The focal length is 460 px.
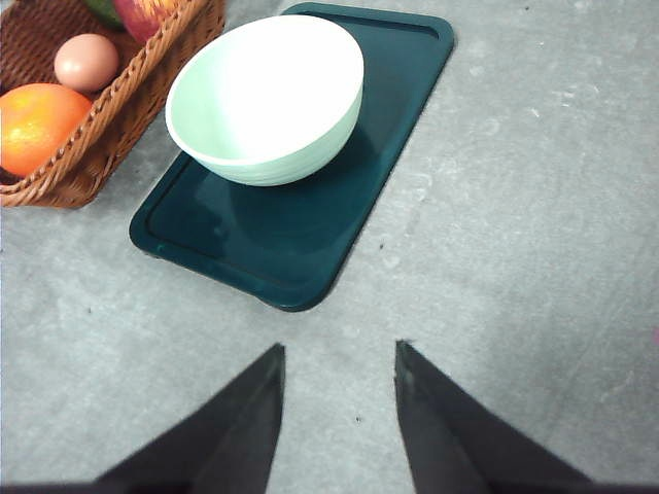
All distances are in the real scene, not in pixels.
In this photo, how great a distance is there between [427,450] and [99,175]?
35.4cm

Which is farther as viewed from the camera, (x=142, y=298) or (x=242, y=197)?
(x=242, y=197)

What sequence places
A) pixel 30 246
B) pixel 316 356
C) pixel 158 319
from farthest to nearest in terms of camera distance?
pixel 30 246
pixel 158 319
pixel 316 356

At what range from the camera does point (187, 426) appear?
8.2 cm

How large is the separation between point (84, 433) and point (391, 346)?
0.192 m

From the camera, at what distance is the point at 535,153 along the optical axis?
31.1 cm

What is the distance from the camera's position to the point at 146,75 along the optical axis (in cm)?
35.4

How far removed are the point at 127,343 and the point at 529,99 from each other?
1.059 feet

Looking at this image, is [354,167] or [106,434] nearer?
[106,434]

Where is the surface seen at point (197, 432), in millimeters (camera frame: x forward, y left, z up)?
(80, 24, -32)

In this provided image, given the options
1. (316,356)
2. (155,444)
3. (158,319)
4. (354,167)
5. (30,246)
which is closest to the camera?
(155,444)

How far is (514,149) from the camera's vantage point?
0.316 metres

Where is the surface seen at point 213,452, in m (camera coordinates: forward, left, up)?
(0.074, 0.020, -0.033)

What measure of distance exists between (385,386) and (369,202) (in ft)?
0.395

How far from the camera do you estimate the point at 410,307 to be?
0.912 feet

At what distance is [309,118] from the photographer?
0.351 meters

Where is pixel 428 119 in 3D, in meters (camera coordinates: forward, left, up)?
(0.343, -0.067, 0.093)

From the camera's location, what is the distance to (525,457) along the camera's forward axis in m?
0.072

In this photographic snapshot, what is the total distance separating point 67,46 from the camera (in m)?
0.394

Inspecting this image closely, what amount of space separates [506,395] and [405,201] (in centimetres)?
13.6

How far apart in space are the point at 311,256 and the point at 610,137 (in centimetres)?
21.0

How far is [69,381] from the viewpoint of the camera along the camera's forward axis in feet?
0.986

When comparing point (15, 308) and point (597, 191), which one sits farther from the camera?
point (15, 308)
